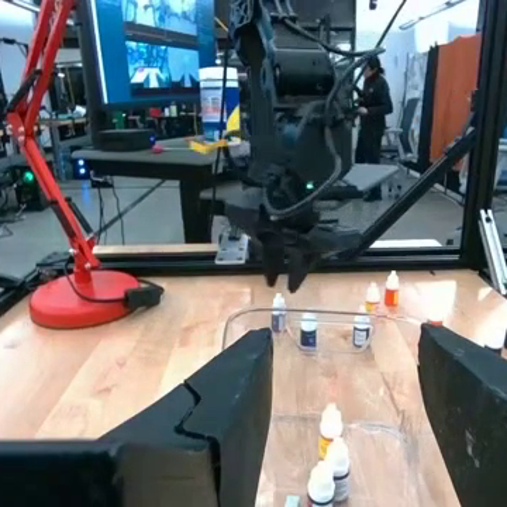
fingertips to the small bottle @ (321, 487) under 4.9 inches? (yes/no) Answer: No.
